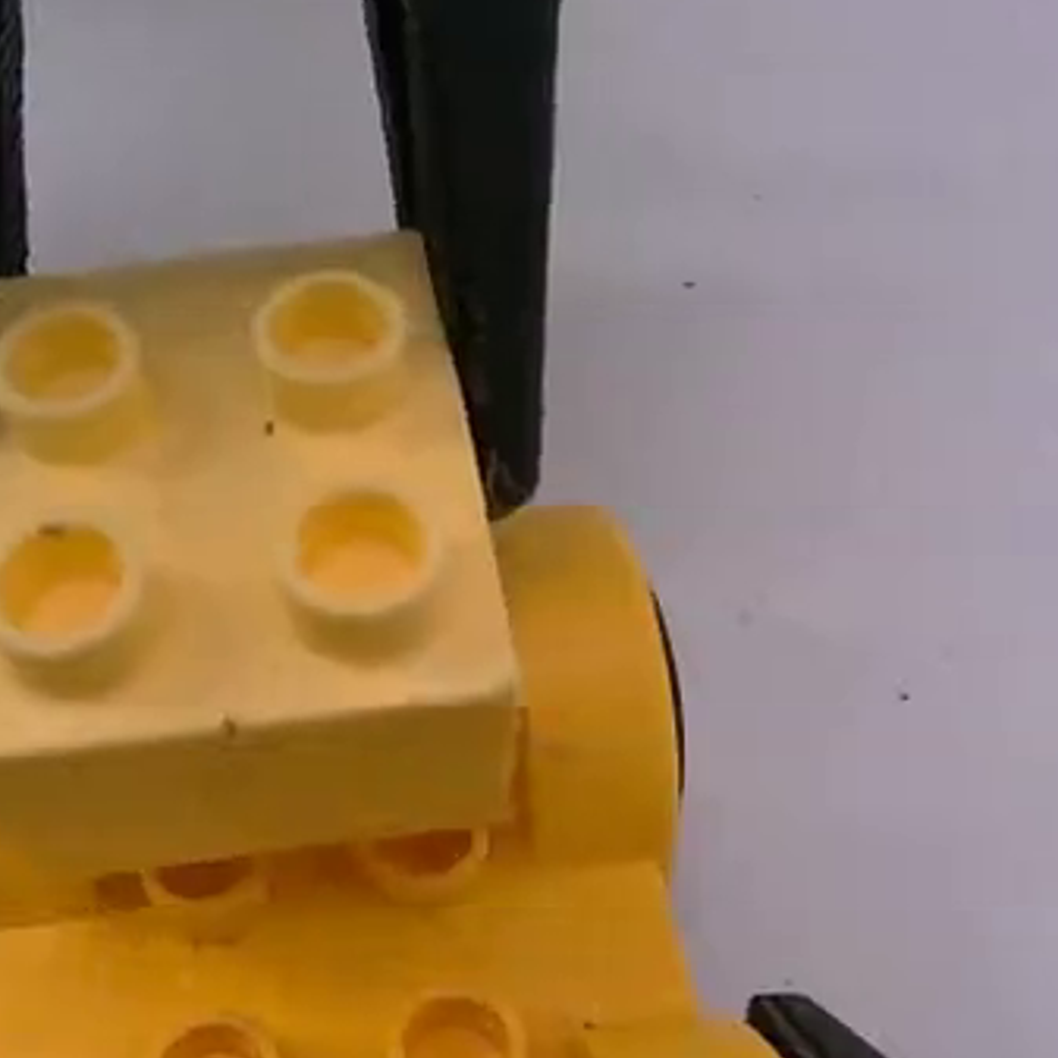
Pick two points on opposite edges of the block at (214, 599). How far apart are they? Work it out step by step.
Actual size ≈ 4.2 cm
Edges: (172, 262), (247, 851)
Apparent size = √((247 - 172)² + (851 - 262)²) = 594 px
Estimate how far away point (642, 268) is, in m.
0.17
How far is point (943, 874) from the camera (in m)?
0.11
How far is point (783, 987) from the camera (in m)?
0.10
